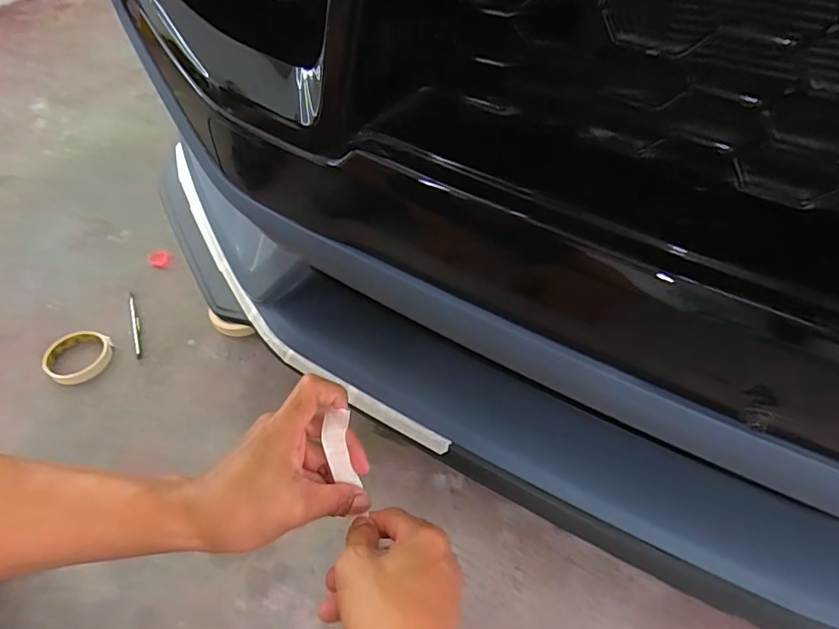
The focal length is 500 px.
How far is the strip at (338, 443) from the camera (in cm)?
37.8
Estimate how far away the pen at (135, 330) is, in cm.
79.4
